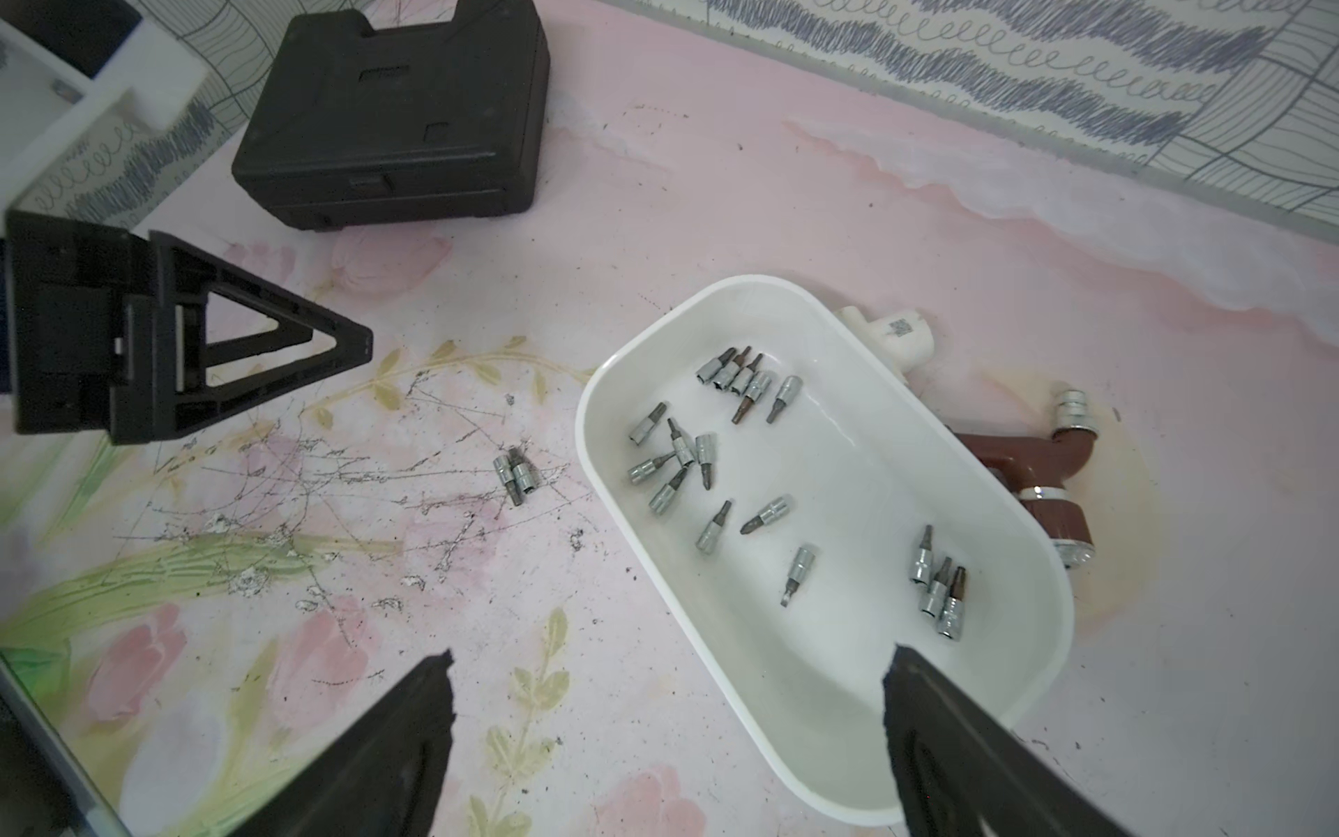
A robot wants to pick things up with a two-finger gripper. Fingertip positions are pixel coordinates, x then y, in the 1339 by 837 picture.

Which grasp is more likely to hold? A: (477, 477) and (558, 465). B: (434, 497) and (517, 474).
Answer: A

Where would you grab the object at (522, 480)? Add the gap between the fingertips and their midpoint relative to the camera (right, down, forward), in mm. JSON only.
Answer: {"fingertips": [[483, 499], [550, 449]], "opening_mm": 55, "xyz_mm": [-101, 43, 325]}

